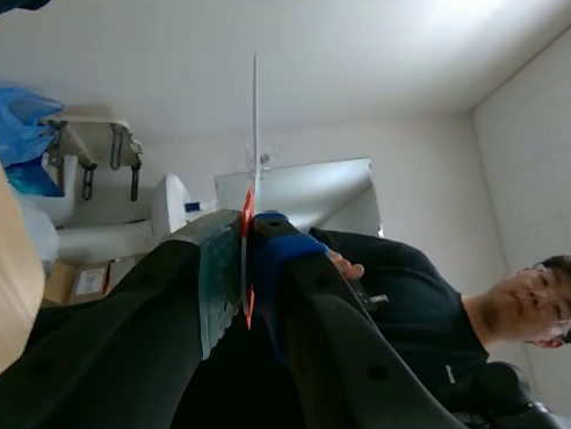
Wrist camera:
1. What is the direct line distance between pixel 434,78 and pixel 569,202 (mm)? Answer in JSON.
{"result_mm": 794}
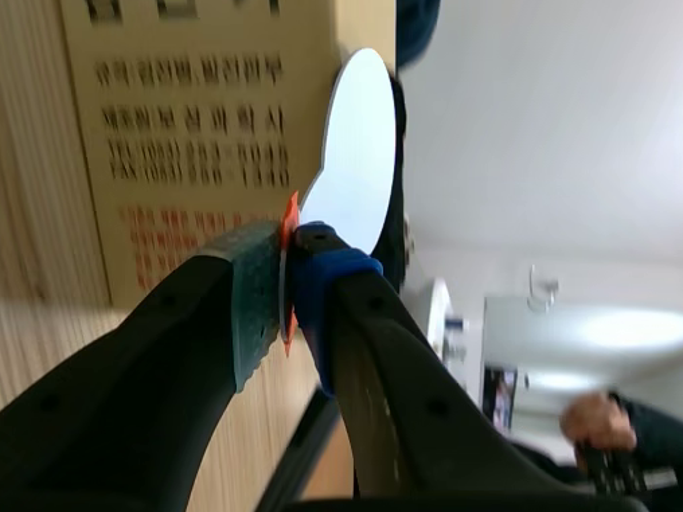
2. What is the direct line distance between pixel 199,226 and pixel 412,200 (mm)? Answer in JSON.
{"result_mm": 1979}
